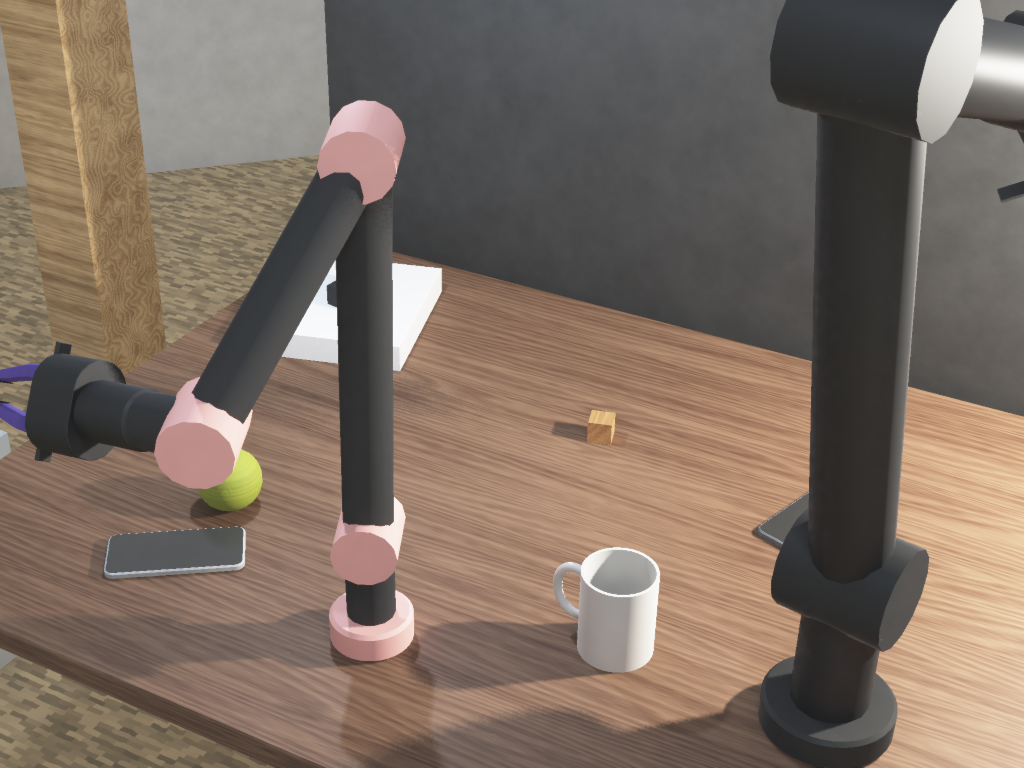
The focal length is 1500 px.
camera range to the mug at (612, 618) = 1.5 m
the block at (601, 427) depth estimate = 1.9 m
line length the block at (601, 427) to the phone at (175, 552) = 0.5 m
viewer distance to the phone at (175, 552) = 1.7 m
